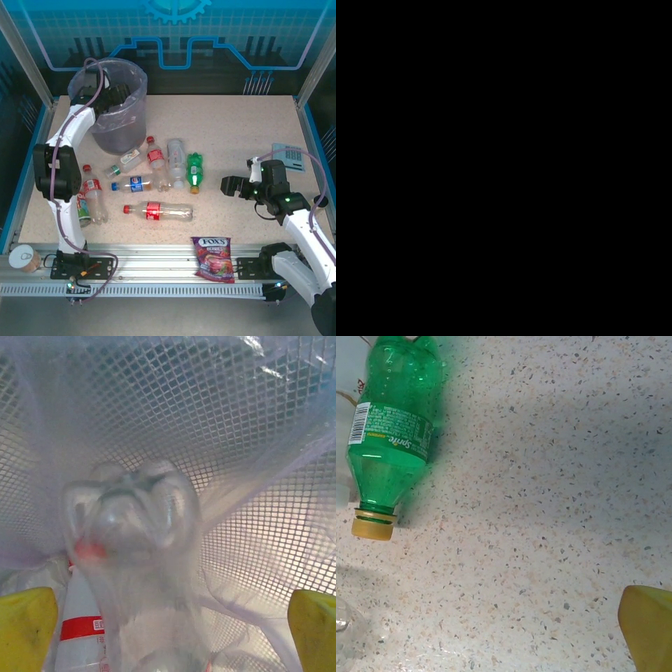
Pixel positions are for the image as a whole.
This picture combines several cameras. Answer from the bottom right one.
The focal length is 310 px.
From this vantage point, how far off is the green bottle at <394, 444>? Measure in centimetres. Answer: around 21.7 cm
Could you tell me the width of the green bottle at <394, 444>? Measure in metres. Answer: around 0.058 m
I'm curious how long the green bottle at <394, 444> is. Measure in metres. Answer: around 0.149 m
